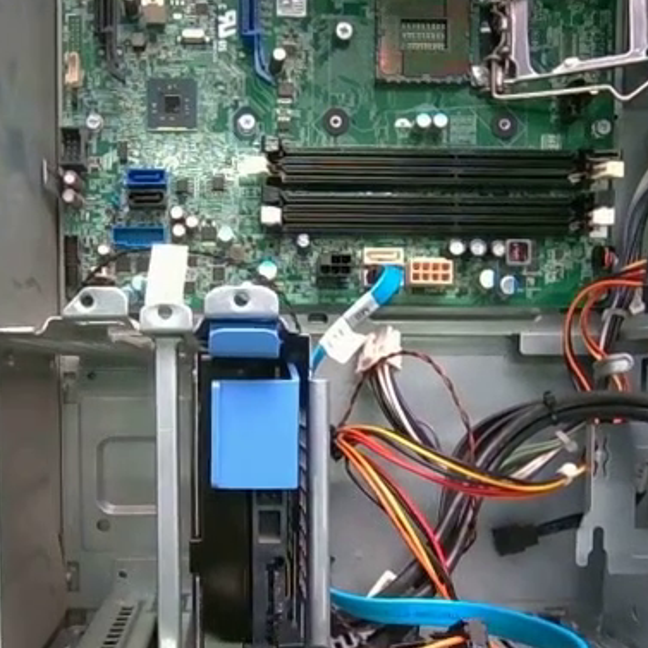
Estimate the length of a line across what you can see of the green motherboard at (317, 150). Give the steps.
Real size ≈ 24.0 cm
Opposite edges: (62, 150), (607, 150)
Size in the image = 607 - 62 = 545 px
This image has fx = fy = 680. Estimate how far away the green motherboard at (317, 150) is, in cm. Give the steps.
Depth = focal length * real size / size in the image = 680 * 24.0 / 545 = 29.9 cm
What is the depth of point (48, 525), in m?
0.286
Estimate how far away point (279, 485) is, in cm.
16.4
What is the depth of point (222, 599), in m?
0.169
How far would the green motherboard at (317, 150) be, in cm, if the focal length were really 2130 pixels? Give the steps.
Depth = focal length * real size / size in the image = 2130 * 24.0 / 545 = 93.8 cm
